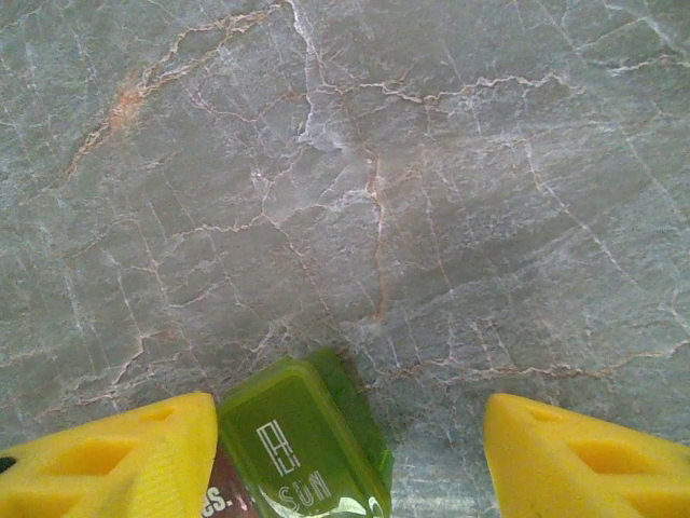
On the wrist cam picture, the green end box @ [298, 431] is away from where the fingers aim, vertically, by 0.008 metres down.
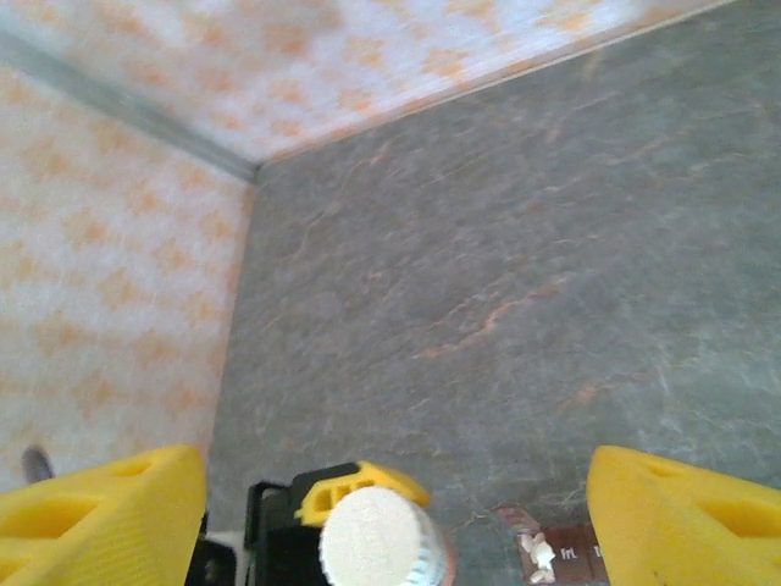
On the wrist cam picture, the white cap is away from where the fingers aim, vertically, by 0.094 metres down.
